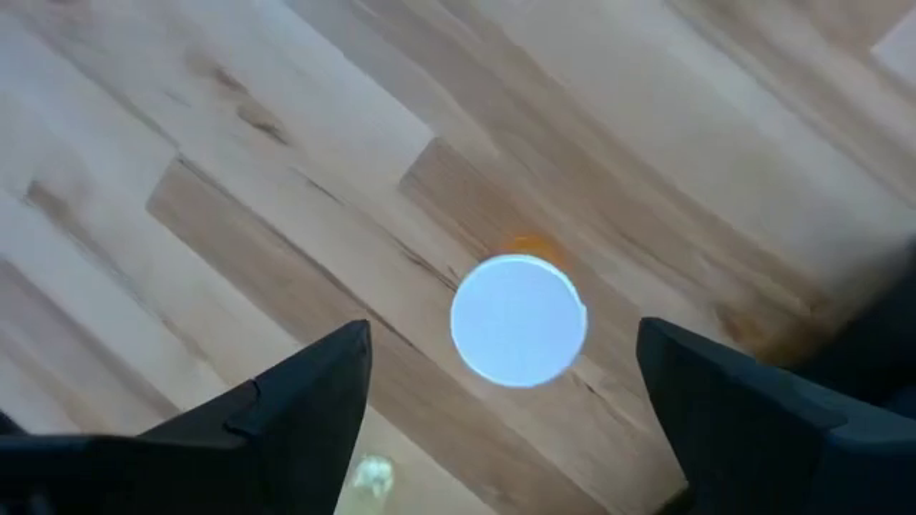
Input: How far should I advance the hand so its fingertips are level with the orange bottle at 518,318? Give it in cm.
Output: approx. 4.1 centimeters
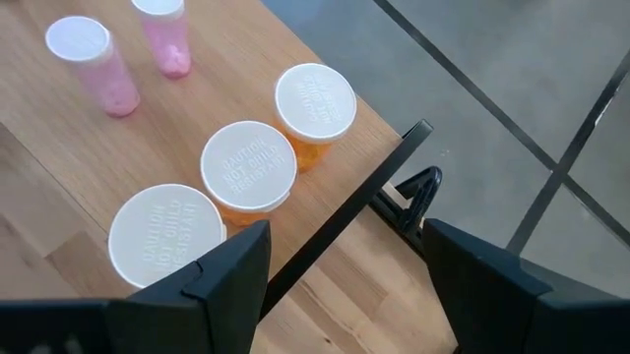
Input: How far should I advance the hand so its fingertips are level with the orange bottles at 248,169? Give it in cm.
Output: approx. 4.7 centimeters
